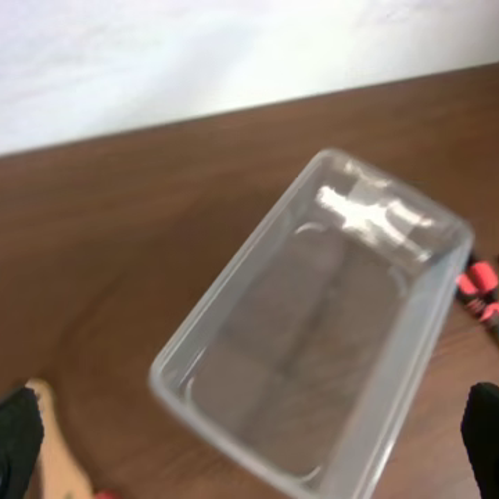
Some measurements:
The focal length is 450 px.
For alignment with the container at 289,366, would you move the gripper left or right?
right

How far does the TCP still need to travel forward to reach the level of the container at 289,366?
292 millimeters

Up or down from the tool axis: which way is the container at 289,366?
down

